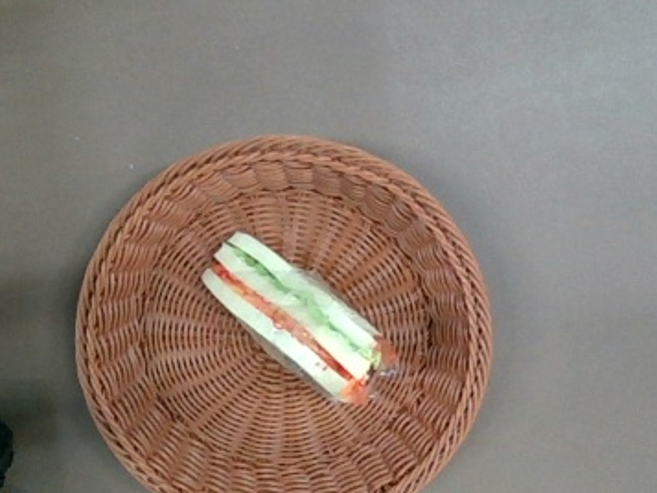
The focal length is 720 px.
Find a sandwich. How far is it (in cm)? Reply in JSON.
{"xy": [280, 302], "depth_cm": 47.2}
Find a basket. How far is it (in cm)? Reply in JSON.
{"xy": [219, 431], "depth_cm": 56.1}
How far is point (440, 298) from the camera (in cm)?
52.6
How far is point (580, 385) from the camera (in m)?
0.57
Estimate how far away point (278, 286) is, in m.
0.48
